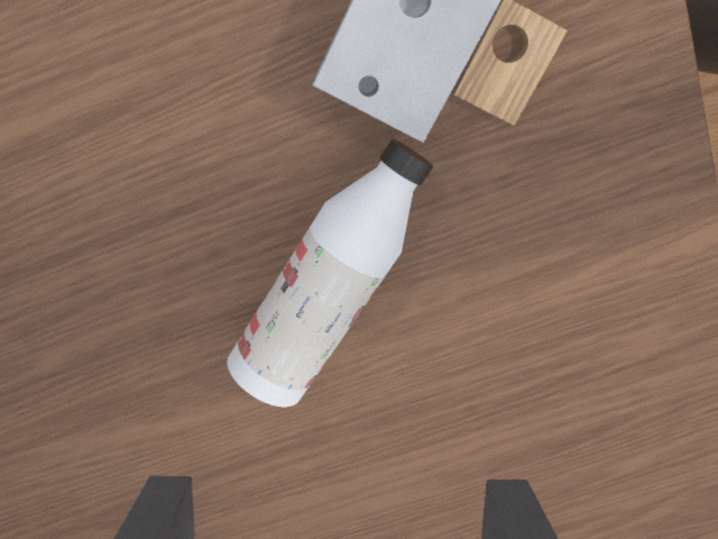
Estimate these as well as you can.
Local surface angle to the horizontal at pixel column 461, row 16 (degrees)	0
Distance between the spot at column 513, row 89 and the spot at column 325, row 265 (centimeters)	15
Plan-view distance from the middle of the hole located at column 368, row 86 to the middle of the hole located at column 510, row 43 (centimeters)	9
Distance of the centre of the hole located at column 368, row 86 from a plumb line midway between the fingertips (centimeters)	7
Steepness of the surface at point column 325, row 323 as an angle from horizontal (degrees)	17
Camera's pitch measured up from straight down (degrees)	22
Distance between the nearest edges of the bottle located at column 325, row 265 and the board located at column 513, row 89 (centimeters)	4
